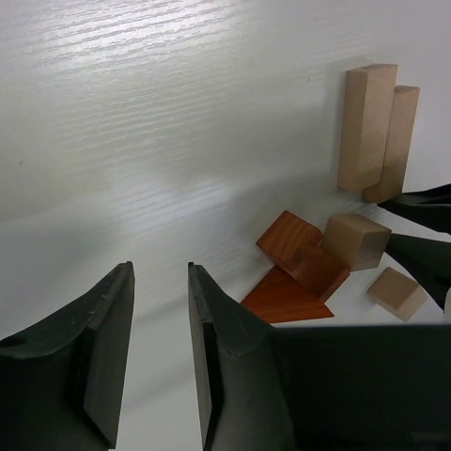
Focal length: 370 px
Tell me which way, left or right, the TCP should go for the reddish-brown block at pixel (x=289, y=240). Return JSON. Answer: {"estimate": "right"}
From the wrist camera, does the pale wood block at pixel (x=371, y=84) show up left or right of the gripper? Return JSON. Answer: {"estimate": "right"}
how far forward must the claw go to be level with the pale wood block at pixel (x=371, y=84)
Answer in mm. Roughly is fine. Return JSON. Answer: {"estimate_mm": 114}
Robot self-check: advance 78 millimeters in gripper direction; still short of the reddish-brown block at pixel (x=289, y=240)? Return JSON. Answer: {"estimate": false}
